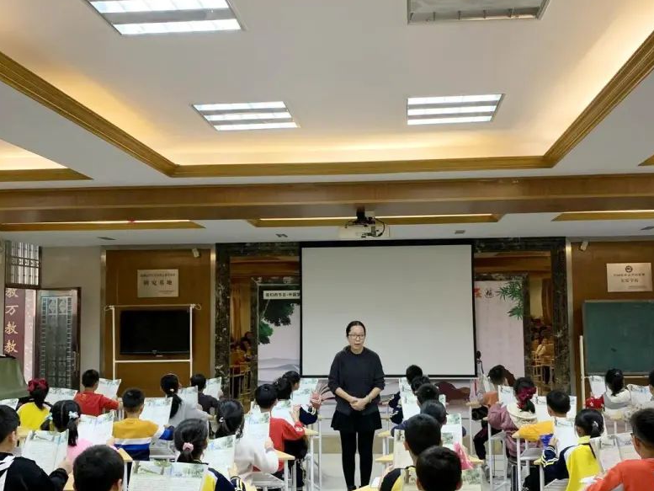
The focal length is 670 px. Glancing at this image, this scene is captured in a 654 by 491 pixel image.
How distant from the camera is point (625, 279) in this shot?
344 inches

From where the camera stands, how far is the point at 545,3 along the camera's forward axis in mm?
2870

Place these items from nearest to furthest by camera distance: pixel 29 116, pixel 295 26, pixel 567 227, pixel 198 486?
pixel 198 486, pixel 295 26, pixel 29 116, pixel 567 227

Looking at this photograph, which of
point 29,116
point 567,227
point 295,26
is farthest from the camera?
point 567,227

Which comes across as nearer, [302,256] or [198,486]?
[198,486]

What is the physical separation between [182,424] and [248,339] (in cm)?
729

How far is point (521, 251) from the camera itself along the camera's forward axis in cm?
882

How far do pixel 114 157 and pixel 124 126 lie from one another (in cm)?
22

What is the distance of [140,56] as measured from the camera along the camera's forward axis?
349 centimetres

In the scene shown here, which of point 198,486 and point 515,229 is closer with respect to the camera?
point 198,486

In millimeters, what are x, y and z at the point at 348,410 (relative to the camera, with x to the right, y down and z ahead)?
(157, 1231, 4944)

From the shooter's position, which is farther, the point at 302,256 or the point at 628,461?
the point at 302,256

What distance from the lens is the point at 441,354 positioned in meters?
8.31

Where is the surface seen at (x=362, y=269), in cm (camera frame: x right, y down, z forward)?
(46, 31, 857)

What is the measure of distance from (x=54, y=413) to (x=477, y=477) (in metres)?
2.89

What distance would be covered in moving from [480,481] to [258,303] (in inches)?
324

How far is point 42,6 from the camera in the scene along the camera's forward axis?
9.67 feet

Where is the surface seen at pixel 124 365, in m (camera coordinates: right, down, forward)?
(-2.79, 1.66, 9.37)

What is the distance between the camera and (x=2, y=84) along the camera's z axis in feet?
10.9

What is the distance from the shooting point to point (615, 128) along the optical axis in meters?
3.93

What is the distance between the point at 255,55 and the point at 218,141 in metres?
1.68

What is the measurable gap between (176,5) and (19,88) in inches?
39.2

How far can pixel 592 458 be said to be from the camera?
10.3 ft
